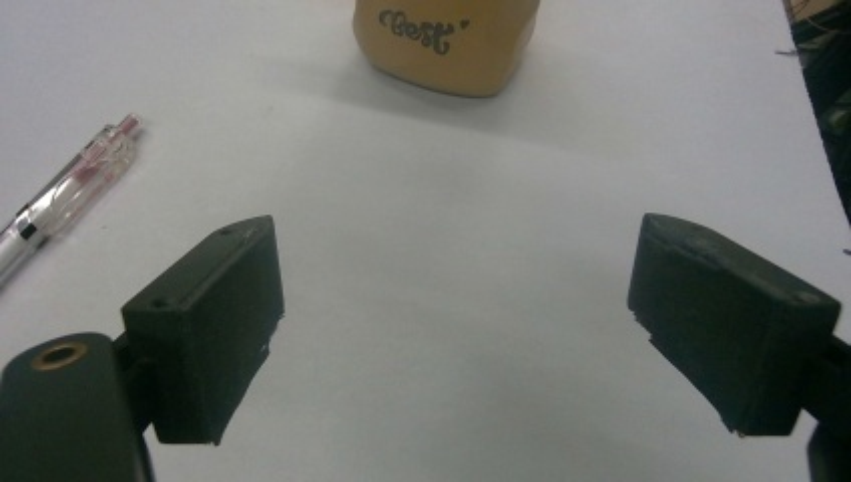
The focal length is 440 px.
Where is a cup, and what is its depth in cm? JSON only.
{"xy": [448, 41], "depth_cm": 17.5}
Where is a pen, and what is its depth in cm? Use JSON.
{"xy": [71, 185], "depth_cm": 16.6}
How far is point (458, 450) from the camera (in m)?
0.125
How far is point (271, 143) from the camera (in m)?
0.188
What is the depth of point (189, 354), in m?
0.065
